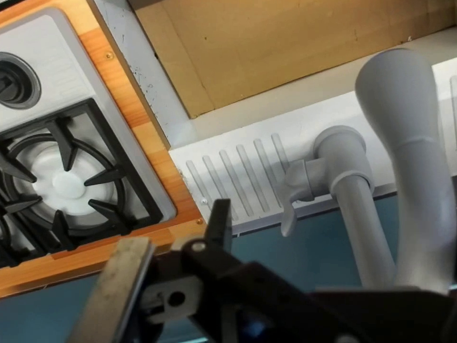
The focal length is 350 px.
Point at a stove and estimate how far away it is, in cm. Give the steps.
Location: (65, 181)
Opposite edges: (8, 25), (71, 249)
Size in the image = √((71 - 8)² + (249 - 25)²) = 233 px
Actual size ≈ 21.2 cm
Distance = focal length · actual size / size in the image = 350 · 21.2 / 233 = 31.8 cm
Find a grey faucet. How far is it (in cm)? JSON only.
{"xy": [360, 224], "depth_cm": 23.0}
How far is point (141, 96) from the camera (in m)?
0.326
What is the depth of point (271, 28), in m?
0.370
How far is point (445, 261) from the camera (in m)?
0.137
